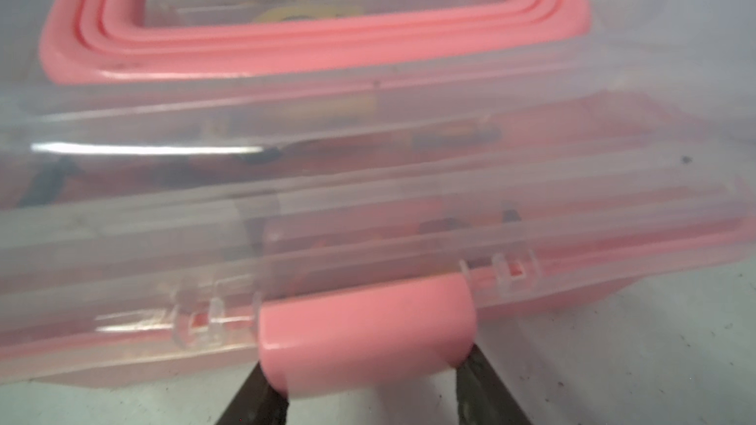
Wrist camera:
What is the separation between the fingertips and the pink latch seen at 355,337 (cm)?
2.9 centimetres

